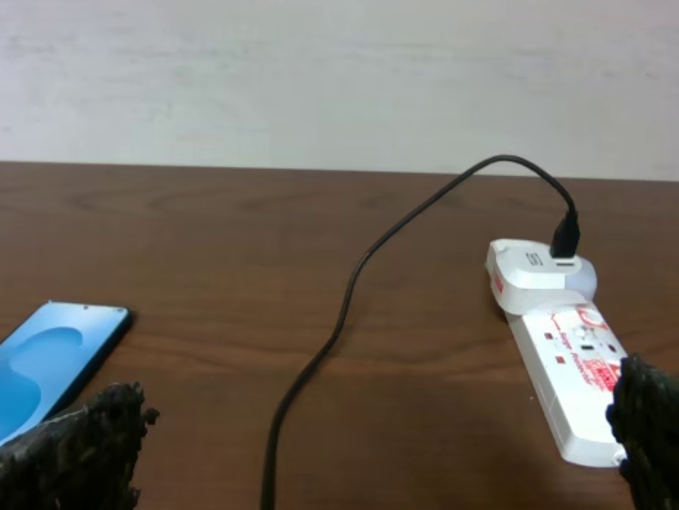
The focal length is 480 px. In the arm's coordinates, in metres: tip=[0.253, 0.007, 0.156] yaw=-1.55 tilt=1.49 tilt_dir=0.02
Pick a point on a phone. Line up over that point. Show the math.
Phone: at (28, 380)
Spot straight below the gripper: below the image
Offset right in the image: about -0.207 m
Offset up in the image: about 0.151 m
Image right, in the arm's axes = (cos(yaw), sin(yaw)) = (cos(-1.55), sin(-1.55)) = (0.021, -1.000)
Image up, in the arm's axes = (-sin(yaw), cos(yaw)) = (1.000, 0.021)
Move = offset right * image right + offset up * image up = -0.207 * (0.021, -1.000) + 0.151 * (1.000, 0.021) = (0.147, 0.210) m
Target = tip + move = (0.253, 0.007) + (0.147, 0.210) = (0.400, 0.217) m
Distance to move = sqrt(0.147^2 + 0.210^2) = 0.256 m
Lined up to begin with (within 0.02 m)? 0.256 >= 0.02, so no
